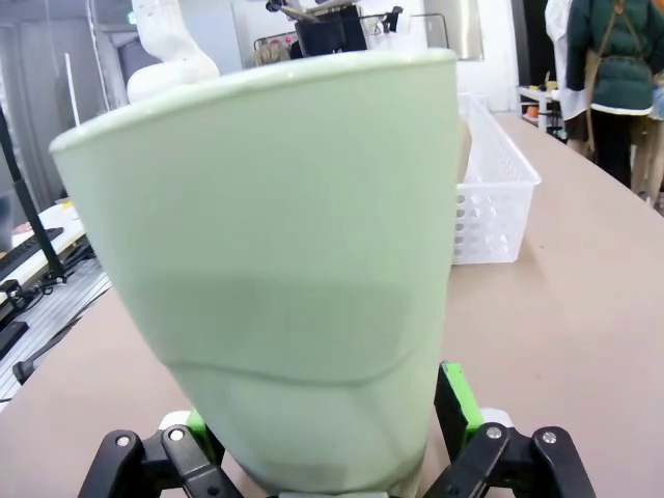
estimated 3D distance, pixel 529,367 to pixel 478,90 (centimeters): 391.9
pixel 524,30 or pixel 448,352 nearer camera: pixel 448,352
range delta pixel 488,193 minus pixel 453,481 (centimeters): 16.0
camera depth of pixel 529,367 (centimeters): 18.6
pixel 478,90 camera distance (centimeters): 338.2
camera range to pixel 616,108 (centimeters): 119.2
